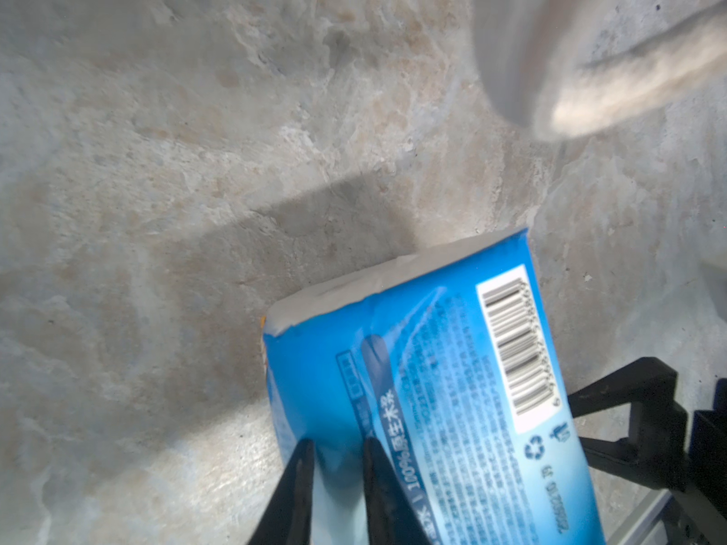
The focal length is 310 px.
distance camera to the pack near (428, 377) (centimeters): 10
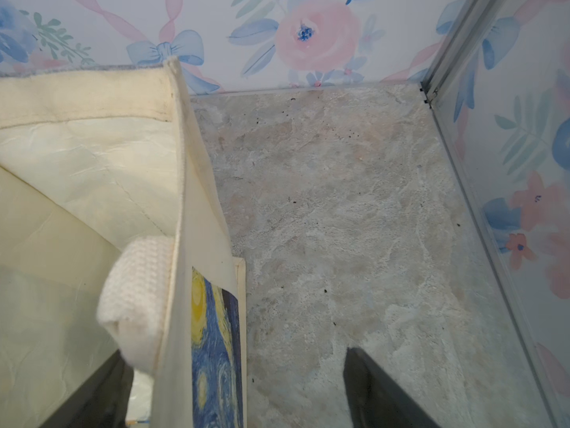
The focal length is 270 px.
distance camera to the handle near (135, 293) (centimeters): 8
